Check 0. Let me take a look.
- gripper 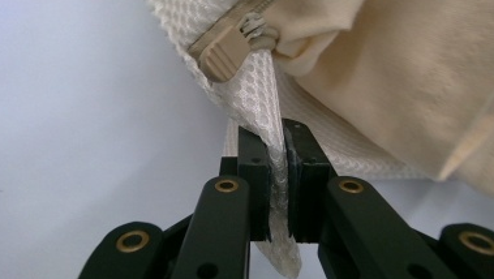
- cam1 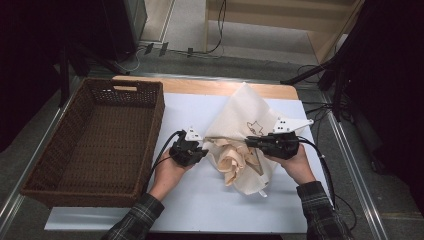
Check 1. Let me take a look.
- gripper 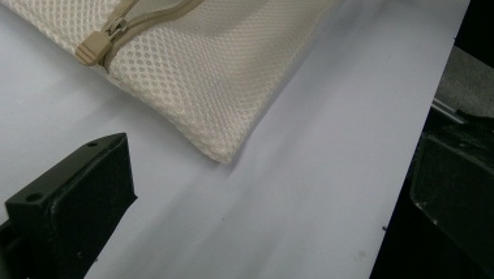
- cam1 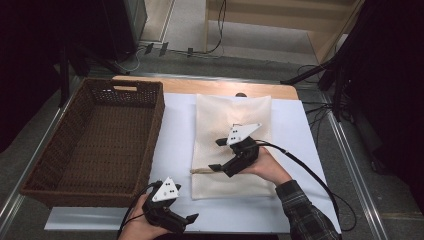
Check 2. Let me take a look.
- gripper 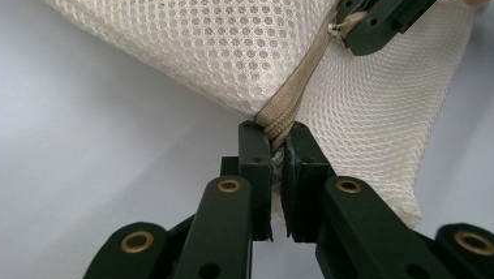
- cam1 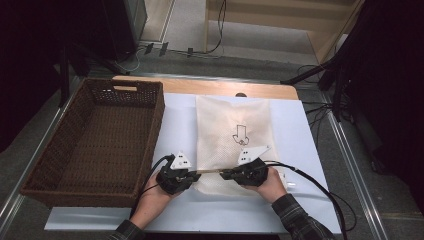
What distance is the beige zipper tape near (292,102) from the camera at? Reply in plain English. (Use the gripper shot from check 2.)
I'd estimate 10.0 centimetres.
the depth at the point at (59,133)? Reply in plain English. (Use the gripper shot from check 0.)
Somewhere near 14.6 centimetres.
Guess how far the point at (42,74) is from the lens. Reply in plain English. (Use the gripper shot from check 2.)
15.1 centimetres from the camera.
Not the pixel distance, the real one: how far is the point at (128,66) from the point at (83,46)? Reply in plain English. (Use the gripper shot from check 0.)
They're about 3.2 centimetres apart.
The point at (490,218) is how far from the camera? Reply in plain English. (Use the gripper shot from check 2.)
Roughly 15.2 centimetres.
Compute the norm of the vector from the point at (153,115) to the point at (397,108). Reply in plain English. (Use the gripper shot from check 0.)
Looks like 12.0 centimetres.
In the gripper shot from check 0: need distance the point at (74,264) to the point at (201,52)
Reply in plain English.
About 10.8 centimetres, straight-line.
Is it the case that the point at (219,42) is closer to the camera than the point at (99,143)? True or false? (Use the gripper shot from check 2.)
True.
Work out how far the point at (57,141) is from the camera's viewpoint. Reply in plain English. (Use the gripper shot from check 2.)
Roughly 13.7 centimetres.
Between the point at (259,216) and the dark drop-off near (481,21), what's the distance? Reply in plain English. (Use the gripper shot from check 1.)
122.4 centimetres
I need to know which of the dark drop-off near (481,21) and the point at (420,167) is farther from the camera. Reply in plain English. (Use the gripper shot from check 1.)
The dark drop-off near (481,21) is more distant.
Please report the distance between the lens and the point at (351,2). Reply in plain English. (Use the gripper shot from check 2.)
About 13.8 centimetres from the camera.
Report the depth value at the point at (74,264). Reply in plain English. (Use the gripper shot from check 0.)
The point at (74,264) sits about 12.2 centimetres away.
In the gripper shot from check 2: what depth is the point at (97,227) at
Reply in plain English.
Depth: 12.3 centimetres.
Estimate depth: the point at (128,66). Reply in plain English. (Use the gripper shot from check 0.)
Looks like 16.8 centimetres.
